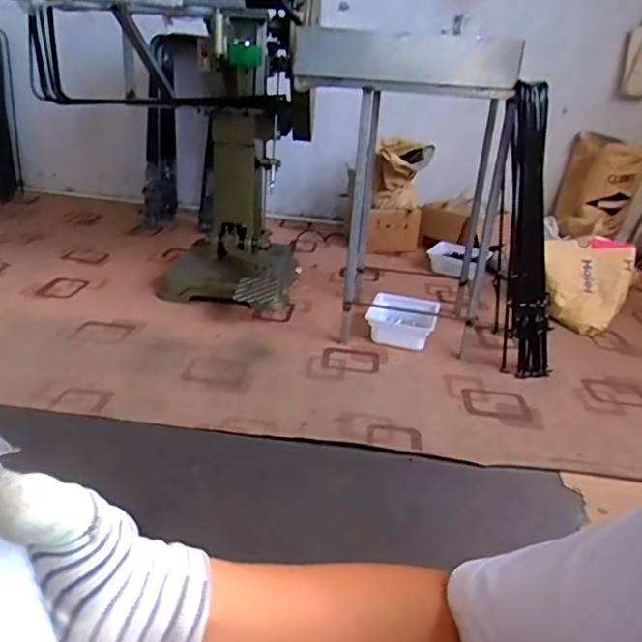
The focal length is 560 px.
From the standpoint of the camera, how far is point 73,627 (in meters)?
0.232

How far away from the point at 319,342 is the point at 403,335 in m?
0.273

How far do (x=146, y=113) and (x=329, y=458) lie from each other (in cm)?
212.8

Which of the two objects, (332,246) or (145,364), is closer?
(145,364)

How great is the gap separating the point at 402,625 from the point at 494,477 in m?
1.040

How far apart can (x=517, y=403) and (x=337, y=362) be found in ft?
1.749

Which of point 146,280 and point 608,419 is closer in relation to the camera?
point 608,419

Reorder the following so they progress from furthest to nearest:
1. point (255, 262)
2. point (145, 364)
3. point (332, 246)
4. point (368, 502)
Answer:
point (332, 246) → point (255, 262) → point (145, 364) → point (368, 502)

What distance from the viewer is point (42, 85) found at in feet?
6.267

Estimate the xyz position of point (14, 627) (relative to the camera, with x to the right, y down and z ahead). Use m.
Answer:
(-0.112, 0.112, 0.205)

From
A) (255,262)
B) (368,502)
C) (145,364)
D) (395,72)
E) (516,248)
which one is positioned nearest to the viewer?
(368,502)

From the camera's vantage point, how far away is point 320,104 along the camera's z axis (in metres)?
2.537

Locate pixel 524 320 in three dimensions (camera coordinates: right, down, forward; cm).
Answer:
(62.4, -0.1, 172.4)

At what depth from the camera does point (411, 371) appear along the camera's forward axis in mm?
1735

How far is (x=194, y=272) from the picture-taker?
7.336ft

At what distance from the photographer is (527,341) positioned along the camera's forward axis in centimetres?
178.7

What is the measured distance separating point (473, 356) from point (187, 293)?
1053 millimetres

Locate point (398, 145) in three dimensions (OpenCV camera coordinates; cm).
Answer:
(38.3, -86.4, 276.7)

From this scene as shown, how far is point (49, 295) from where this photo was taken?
200.9cm

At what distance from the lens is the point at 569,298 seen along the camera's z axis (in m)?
2.151

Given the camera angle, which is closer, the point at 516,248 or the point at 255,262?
the point at 516,248

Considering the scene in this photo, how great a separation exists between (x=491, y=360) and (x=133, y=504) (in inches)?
46.90

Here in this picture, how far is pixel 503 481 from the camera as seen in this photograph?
1240mm
